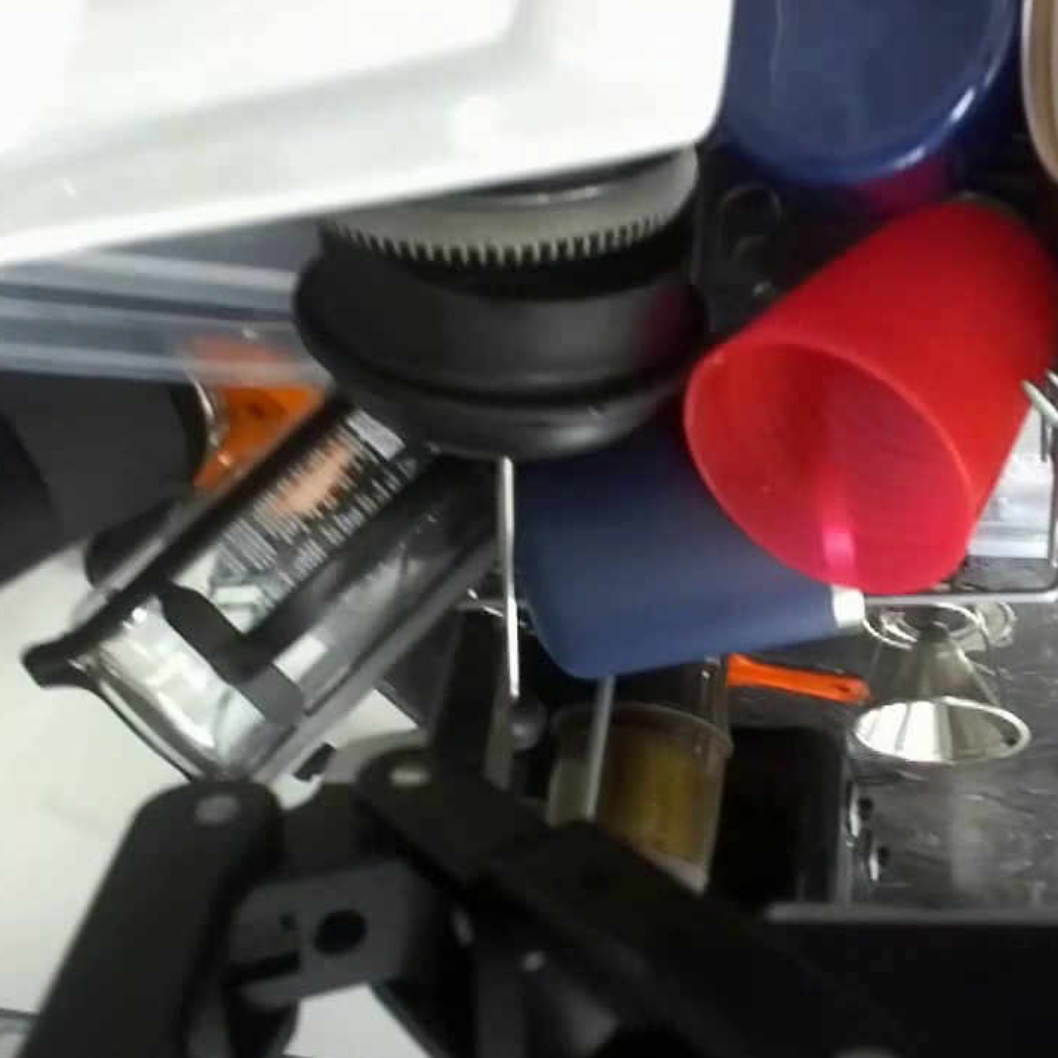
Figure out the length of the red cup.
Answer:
4.0 inches
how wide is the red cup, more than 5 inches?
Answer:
nope
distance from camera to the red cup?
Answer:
11.2 inches
